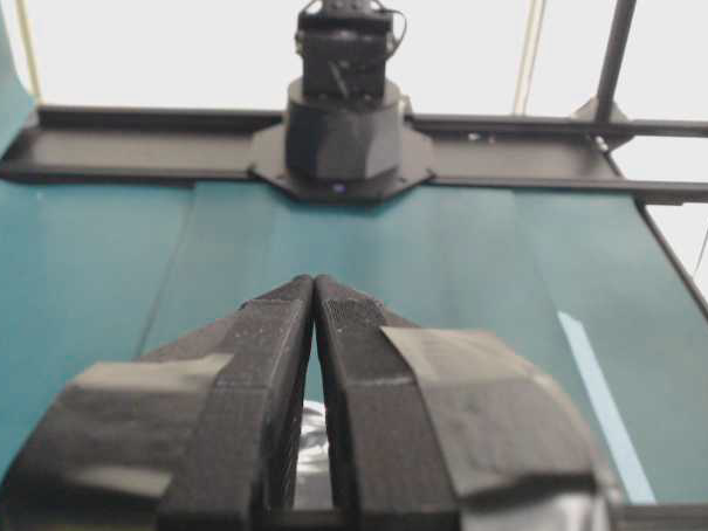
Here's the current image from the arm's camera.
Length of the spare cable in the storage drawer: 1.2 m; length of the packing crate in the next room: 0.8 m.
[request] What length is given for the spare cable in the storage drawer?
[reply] 1.2 m
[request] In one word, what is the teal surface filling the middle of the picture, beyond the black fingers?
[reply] Table
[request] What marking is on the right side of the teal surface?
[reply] A pale, straight stripe
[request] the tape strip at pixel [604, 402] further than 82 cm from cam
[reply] No.
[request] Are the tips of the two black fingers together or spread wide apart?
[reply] The tips are close together.
